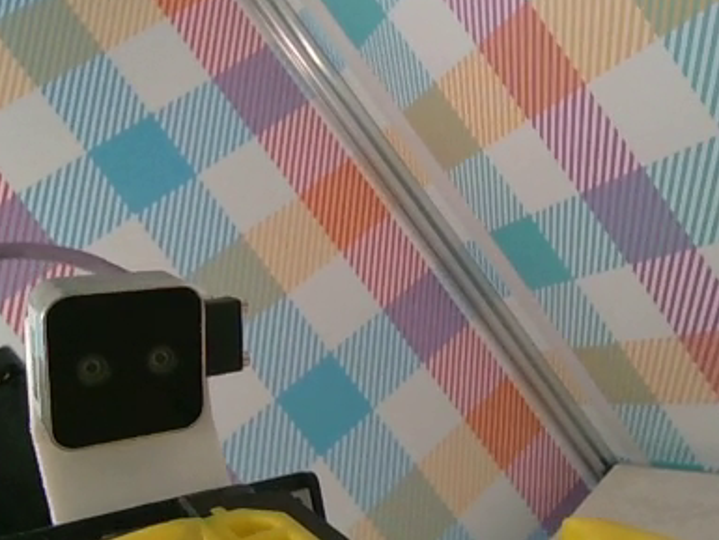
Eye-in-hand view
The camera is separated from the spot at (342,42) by 88.1 cm.
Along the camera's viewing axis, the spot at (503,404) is 95.5 cm out.
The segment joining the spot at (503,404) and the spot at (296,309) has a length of 30.4 cm.
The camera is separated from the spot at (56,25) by 84.0 cm.
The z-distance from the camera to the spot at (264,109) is 91.0 cm.
